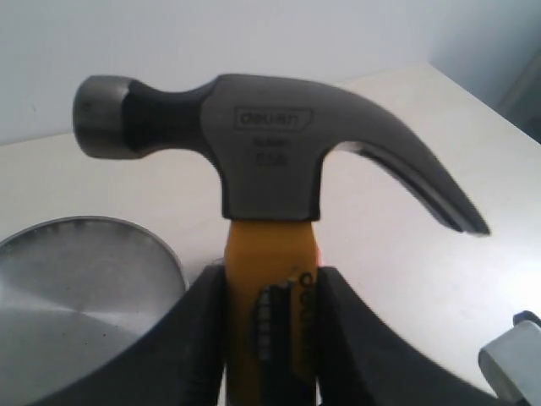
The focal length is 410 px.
Which is farther from the spot the photo was taken from, the surface at (84, 129) or the surface at (374, 43)? -> the surface at (374, 43)
Checking: how far is the surface at (492, 56) from my camera right now? Answer in meters. -> roughly 1.080 m
Estimate how far from the lens the surface at (480, 72) is. Answer in meters. -> roughly 1.112 m
